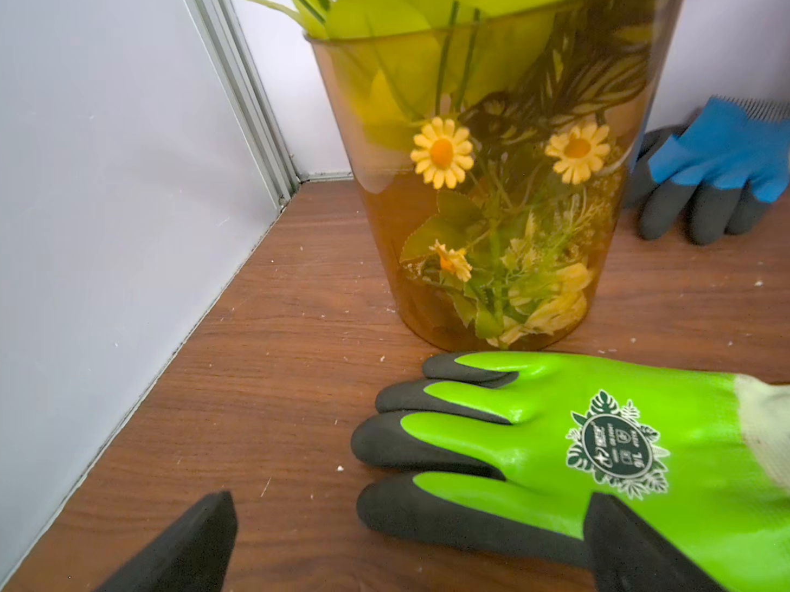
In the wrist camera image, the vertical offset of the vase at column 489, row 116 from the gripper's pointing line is 80 mm up.
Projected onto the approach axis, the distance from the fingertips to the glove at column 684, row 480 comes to 38 mm.
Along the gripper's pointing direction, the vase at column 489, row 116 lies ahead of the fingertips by 85 mm.
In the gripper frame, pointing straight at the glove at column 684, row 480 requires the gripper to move down.
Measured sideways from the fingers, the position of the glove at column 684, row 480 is 117 mm right.
